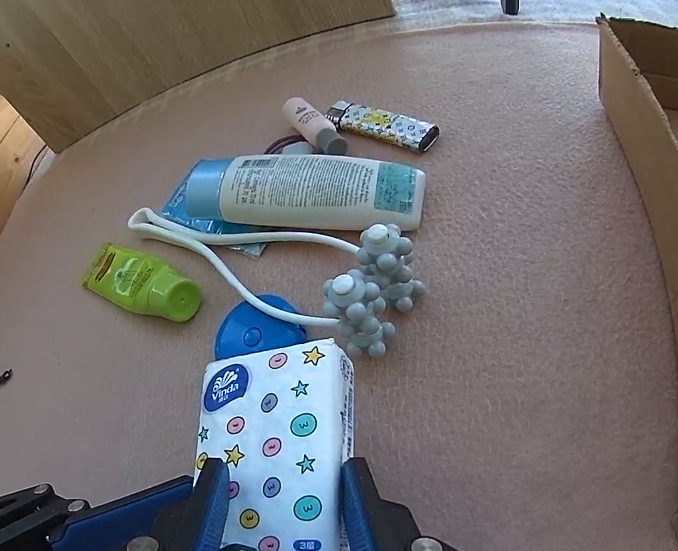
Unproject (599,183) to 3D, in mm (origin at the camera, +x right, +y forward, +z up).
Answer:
(143, 190, 58)

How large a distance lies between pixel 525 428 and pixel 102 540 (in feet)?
0.54

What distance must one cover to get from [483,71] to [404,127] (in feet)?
0.30

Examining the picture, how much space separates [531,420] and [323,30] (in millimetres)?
397

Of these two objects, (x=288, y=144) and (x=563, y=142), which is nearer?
(x=563, y=142)

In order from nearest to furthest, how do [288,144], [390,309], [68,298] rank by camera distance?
[390,309]
[288,144]
[68,298]

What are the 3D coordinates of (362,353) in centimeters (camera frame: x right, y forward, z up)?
(1.1, 18.9, -3.6)

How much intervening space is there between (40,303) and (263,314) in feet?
0.95

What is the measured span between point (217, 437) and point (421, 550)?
78mm

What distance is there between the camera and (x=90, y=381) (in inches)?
9.87

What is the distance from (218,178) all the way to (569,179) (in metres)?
0.20

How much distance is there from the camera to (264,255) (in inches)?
9.56

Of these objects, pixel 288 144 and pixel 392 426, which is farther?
pixel 288 144

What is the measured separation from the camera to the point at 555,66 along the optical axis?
0.24 meters

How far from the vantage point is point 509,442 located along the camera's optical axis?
14.7 cm

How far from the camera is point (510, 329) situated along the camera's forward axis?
17.1 centimetres

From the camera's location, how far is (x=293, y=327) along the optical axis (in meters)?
0.20

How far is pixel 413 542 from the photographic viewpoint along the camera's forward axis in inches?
2.83

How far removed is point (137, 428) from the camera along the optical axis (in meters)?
0.21

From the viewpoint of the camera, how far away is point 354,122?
26.0 centimetres

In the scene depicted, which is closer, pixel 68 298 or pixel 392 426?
pixel 392 426

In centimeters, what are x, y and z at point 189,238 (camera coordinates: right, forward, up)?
(-9.7, 25.9, 2.7)

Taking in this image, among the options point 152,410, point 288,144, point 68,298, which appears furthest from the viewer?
point 68,298
